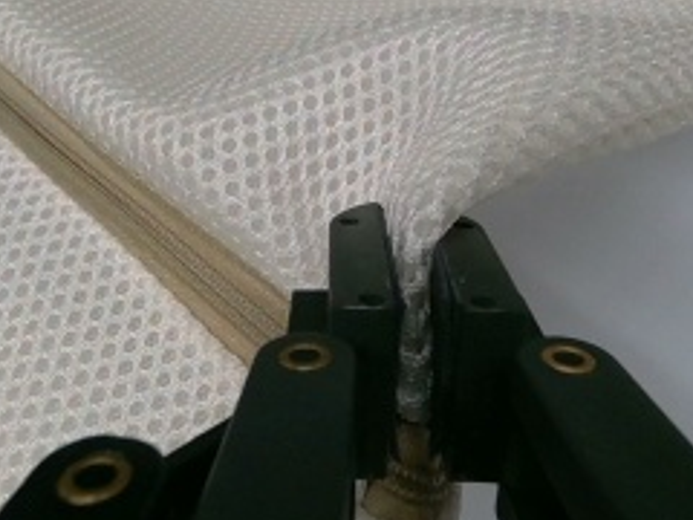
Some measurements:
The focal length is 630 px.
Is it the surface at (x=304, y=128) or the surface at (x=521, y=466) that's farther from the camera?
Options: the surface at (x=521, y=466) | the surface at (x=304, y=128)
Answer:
the surface at (x=304, y=128)
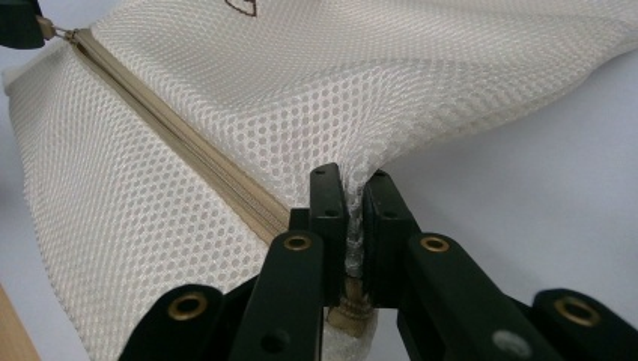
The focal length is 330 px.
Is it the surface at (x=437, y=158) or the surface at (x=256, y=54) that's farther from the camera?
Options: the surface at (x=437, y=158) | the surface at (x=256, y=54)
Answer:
the surface at (x=256, y=54)
